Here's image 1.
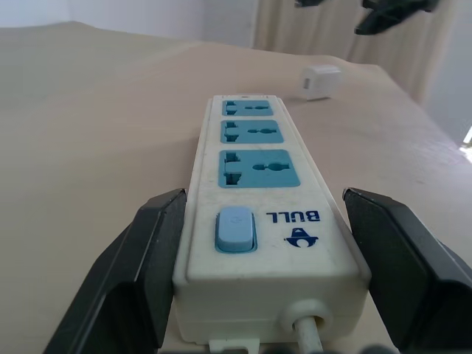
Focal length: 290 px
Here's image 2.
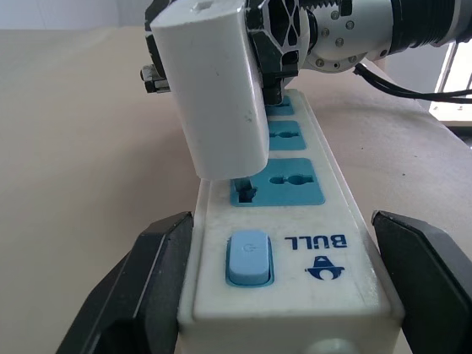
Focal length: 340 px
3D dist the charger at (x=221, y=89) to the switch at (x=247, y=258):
46 millimetres
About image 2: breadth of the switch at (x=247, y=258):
13 millimetres
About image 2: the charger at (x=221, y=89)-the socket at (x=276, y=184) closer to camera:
the charger
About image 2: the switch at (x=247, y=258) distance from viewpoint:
92 millimetres
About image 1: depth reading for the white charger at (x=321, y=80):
337 millimetres
